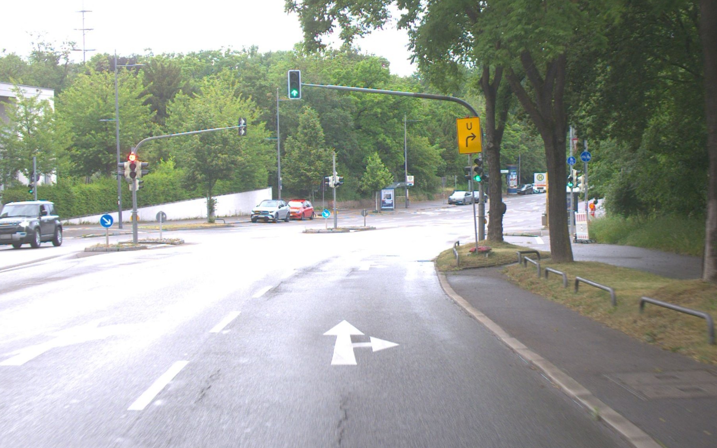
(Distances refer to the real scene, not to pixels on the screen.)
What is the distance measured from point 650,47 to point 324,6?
26.2 feet

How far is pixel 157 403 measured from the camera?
34.8 ft

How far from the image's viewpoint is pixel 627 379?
37.9 feet

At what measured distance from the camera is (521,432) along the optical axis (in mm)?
9284

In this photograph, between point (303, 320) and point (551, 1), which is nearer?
point (303, 320)

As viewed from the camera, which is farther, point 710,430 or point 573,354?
point 573,354

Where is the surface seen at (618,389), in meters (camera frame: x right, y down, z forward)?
(2.11, 1.34, 11.01)

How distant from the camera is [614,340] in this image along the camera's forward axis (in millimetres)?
15242

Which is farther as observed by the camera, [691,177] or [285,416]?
[691,177]

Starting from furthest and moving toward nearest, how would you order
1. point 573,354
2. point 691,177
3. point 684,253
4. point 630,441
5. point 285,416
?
1. point 691,177
2. point 684,253
3. point 573,354
4. point 285,416
5. point 630,441

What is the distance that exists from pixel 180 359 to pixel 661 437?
598 cm

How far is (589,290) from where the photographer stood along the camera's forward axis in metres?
20.4

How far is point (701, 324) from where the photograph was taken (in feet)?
48.7

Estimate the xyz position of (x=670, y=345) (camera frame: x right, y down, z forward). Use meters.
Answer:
(3.23, 1.25, 13.98)

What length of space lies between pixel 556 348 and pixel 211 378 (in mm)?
4100

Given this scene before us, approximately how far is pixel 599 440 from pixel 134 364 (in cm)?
595

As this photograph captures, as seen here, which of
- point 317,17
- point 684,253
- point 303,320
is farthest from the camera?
point 684,253

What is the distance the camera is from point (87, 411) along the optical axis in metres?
10.1

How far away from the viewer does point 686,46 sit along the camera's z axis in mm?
32365

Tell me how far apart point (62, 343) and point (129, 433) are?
622 cm

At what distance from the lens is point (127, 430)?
929 cm

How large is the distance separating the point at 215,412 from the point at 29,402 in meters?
1.66

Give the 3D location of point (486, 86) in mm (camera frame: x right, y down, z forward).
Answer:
(3765, -3999, 39762)
